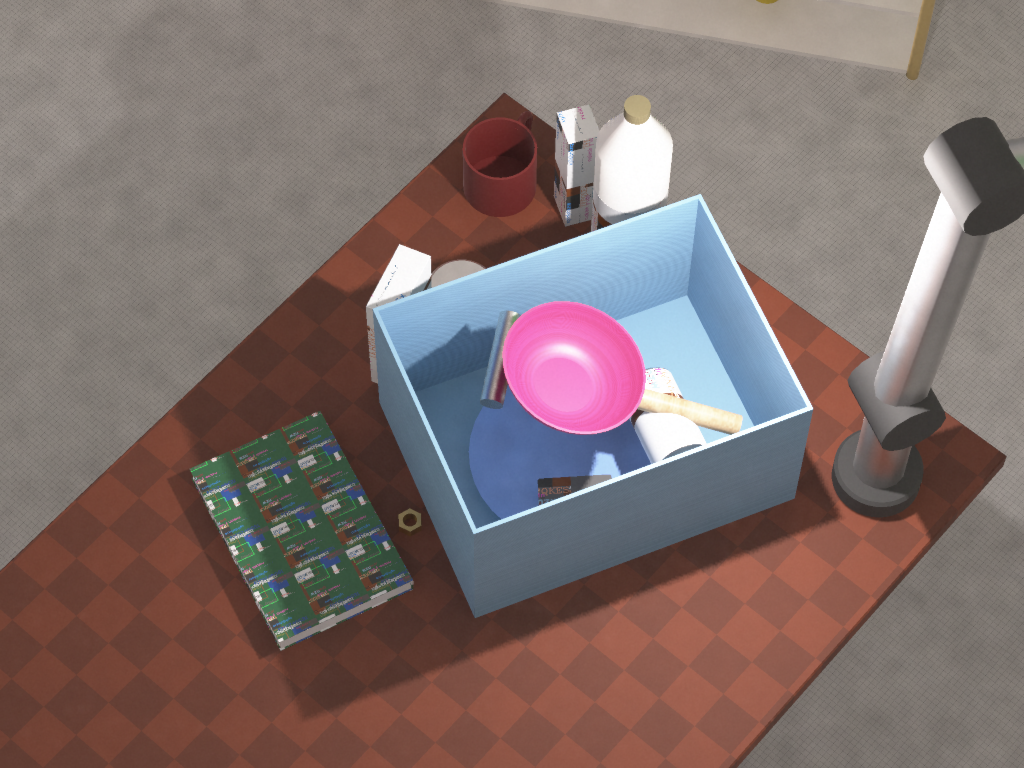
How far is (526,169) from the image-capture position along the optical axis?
3423 millimetres

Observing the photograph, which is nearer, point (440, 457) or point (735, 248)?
point (440, 457)

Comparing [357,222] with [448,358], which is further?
[357,222]

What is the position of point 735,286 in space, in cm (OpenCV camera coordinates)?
(25.3, -11.0, 322.3)

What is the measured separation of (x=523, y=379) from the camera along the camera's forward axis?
10.408 feet

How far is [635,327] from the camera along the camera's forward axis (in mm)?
3413

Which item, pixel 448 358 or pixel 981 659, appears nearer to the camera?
pixel 448 358

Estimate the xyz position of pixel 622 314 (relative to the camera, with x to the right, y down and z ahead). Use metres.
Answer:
(0.132, -0.083, 3.411)

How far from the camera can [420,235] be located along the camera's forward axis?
347.7 centimetres

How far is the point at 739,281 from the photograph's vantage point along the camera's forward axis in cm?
320.1

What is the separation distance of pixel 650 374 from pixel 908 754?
1.015 metres

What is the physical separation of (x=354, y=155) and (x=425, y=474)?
1.365m

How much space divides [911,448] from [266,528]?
749 millimetres

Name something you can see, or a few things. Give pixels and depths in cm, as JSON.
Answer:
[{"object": "bowl", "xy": [573, 368], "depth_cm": 320.1}, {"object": "box", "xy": [575, 163], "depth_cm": 336.5}]

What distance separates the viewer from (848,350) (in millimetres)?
3403

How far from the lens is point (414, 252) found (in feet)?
10.690

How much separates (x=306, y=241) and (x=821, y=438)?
1300 mm

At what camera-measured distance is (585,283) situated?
10.855ft
